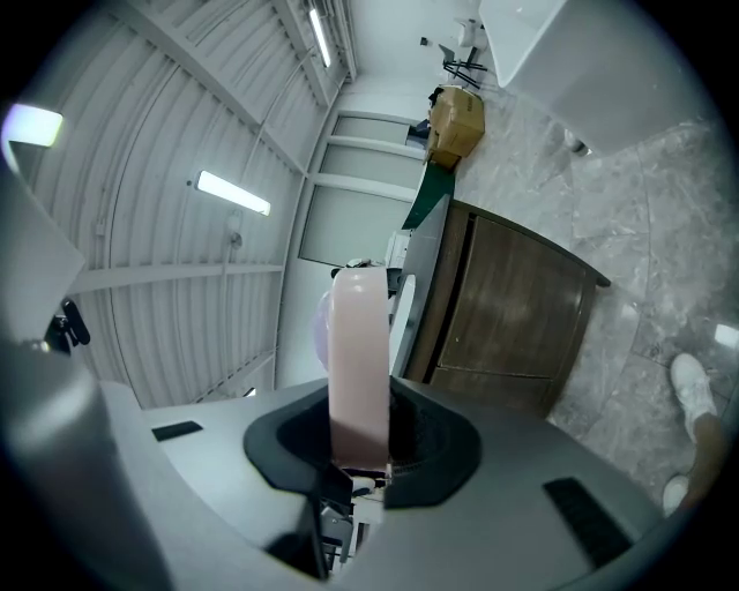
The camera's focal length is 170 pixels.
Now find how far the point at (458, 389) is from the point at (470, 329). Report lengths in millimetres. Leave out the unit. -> 179
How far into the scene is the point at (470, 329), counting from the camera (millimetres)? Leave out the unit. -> 392
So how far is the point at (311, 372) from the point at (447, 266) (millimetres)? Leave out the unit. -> 4116
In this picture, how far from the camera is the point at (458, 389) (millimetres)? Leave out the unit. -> 418
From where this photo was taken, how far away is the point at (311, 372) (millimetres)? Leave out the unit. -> 3721
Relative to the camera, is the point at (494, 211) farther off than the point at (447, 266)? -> yes
